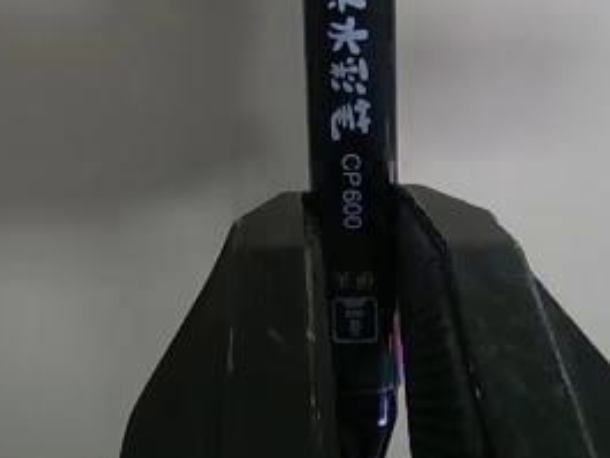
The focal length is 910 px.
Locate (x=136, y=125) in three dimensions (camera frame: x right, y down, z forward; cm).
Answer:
(-2.2, -1.3, 11.5)

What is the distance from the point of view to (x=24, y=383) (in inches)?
5.17

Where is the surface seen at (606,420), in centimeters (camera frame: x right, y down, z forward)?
(2.2, 1.4, 6.7)

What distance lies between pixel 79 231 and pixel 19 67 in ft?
0.078

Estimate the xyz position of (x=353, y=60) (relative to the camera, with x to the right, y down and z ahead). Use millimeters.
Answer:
(5, -17, 91)

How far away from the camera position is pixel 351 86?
92mm

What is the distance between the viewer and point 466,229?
8.4 centimetres

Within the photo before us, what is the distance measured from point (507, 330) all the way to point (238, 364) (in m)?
0.021

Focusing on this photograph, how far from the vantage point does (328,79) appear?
0.300 ft

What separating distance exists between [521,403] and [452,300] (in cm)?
1.1

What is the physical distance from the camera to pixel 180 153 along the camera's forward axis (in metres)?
0.117

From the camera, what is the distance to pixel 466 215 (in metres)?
0.088

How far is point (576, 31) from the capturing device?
11.6 cm

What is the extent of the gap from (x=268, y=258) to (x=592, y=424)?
0.030m

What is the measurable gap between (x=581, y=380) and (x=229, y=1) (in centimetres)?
6.4

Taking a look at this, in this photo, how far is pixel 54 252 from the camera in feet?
0.399

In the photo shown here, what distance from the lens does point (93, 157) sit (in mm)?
116
